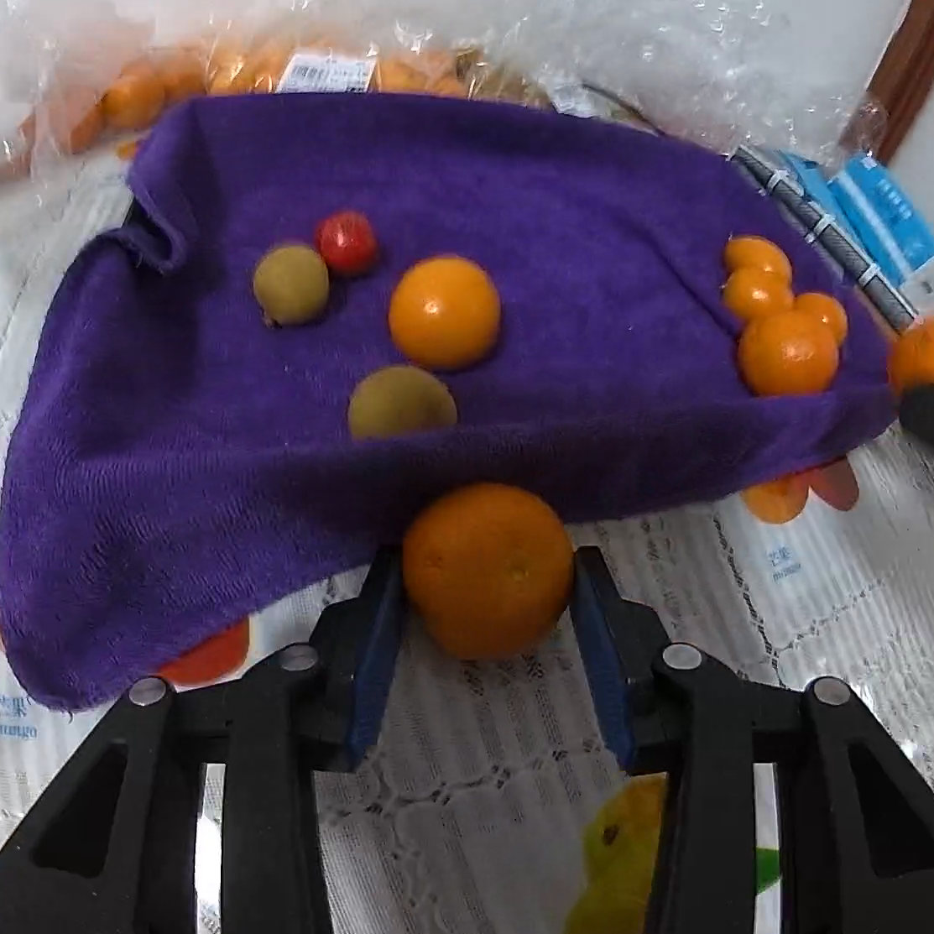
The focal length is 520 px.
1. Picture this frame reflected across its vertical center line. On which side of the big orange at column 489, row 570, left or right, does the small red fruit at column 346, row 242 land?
right
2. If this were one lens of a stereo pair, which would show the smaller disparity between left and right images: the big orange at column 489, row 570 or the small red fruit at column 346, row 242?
the small red fruit
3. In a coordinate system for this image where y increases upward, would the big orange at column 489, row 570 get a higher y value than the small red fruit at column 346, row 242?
no
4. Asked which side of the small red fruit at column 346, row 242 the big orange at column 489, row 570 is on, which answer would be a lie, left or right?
left
